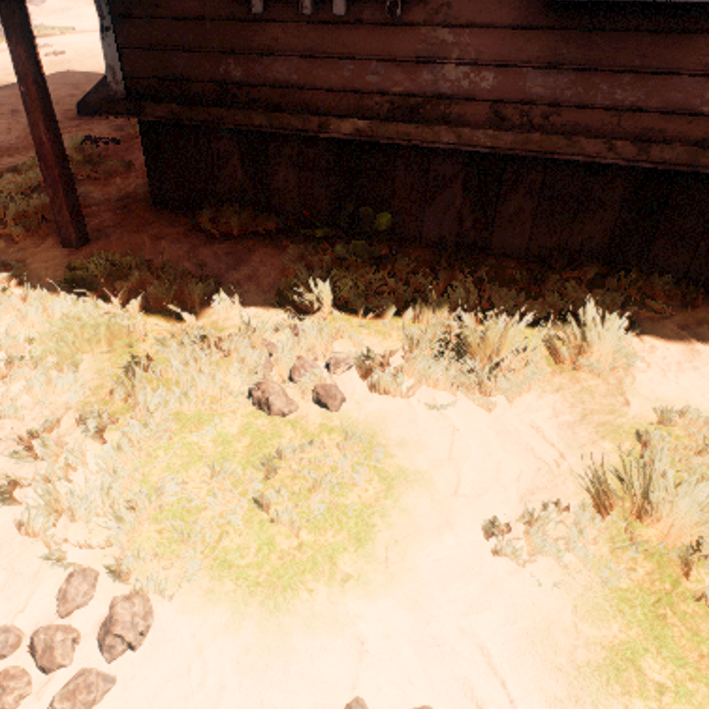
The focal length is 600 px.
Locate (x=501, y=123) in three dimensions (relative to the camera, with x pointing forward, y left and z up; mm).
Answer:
(4632, -1011, 1592)

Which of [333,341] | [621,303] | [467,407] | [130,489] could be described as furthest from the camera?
[621,303]

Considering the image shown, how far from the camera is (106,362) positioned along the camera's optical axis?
12.1 ft

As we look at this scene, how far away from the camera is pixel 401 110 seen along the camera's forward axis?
482 cm

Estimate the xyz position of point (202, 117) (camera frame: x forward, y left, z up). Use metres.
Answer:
(5.29, 1.30, 1.95)

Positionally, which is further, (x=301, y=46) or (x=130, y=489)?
(x=301, y=46)

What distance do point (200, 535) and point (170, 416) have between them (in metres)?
0.82

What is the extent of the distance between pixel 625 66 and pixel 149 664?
4383mm

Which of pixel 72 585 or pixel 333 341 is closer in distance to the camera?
pixel 72 585

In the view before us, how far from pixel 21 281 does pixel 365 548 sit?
368 cm

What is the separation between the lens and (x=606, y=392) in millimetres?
3571

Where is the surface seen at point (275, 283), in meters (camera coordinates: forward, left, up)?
(4.72, 0.63, 0.52)

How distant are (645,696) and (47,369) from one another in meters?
3.32

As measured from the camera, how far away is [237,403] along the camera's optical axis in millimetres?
3270

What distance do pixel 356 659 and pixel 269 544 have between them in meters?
0.62

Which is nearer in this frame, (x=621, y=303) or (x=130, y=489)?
(x=130, y=489)

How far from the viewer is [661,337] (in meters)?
4.13

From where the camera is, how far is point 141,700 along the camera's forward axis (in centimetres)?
190

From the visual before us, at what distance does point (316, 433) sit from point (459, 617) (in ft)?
4.10

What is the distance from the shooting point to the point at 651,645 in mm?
2168

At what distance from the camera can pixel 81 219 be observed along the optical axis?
5169mm

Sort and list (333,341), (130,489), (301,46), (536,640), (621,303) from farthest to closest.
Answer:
(301,46) > (621,303) > (333,341) > (130,489) > (536,640)

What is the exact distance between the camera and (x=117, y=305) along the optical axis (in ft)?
13.9
